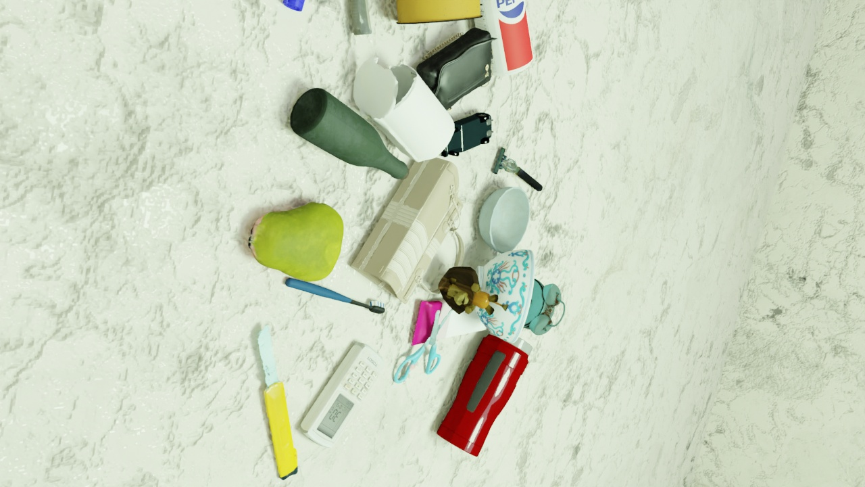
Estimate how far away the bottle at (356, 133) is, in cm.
71.0
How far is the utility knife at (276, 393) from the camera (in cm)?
73.7
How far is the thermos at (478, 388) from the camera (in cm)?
100.9
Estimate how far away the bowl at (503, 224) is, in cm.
97.2
